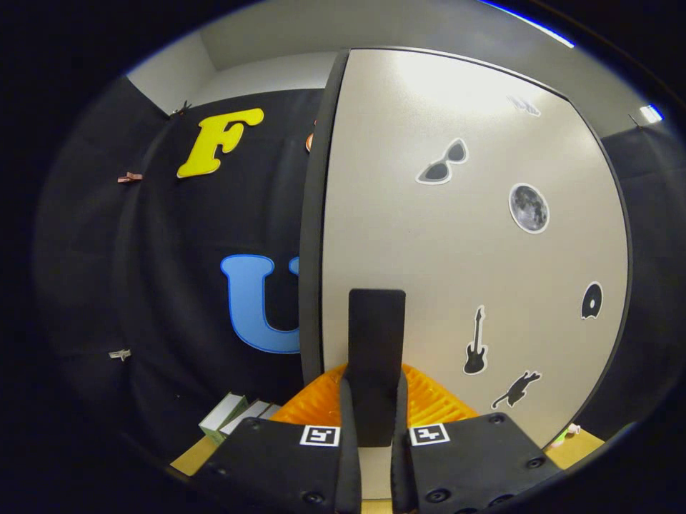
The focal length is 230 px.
From where the picture was taken, the cabinet door at pixel (476, 235) is about 137 mm away.
The spot at pixel (550, 381) has a depth from the camera of 119 mm.
In camera coordinates, the spot at pixel (491, 177) has a depth of 139 mm.
Of the spot at pixel (223, 258) and the spot at pixel (342, 200), the camera is closer to the spot at pixel (342, 200).
The distance from the camera to the spot at pixel (229, 350) comes out to 585 mm.
From the viewpoint of this photo, the spot at pixel (251, 245) is 597 mm away.
